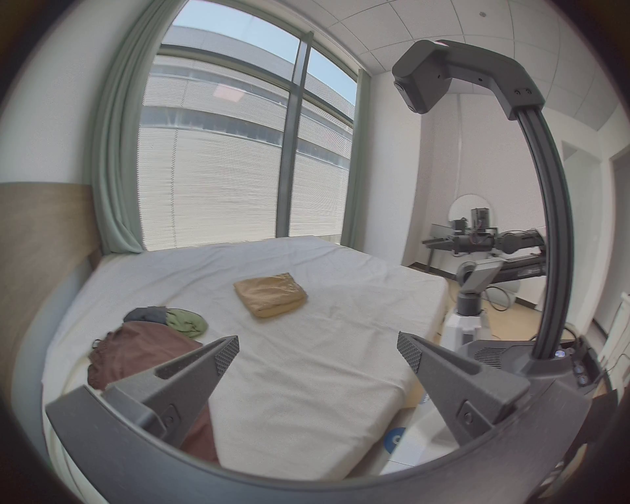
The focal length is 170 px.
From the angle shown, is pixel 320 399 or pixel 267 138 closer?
pixel 320 399

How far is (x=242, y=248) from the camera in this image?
4.082ft

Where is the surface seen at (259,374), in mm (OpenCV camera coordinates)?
(-130, 288, 339)

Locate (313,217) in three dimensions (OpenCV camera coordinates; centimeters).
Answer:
(-1.1, -42.1, 203.7)

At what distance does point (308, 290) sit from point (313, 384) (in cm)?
45.1

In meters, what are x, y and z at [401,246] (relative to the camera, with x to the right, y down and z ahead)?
(1.098, -0.074, 2.006)

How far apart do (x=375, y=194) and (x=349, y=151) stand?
706 millimetres

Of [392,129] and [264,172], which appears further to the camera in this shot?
[392,129]

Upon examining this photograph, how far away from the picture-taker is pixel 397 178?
1.889 m

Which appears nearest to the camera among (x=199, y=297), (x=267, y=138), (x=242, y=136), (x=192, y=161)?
(x=199, y=297)

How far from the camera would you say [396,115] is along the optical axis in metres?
1.705

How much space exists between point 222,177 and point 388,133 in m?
2.049

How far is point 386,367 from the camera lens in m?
0.384

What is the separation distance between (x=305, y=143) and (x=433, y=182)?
1930 millimetres

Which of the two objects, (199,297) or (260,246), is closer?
(199,297)

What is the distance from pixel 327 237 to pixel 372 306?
1.647 m

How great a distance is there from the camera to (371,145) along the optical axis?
1997mm

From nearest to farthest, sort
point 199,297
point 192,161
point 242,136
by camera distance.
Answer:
1. point 199,297
2. point 192,161
3. point 242,136

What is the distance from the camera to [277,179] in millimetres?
1659

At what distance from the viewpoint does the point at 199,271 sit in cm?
77.2

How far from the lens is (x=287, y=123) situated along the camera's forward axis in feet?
4.887

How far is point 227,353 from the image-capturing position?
79 mm

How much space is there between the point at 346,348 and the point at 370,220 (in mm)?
2015
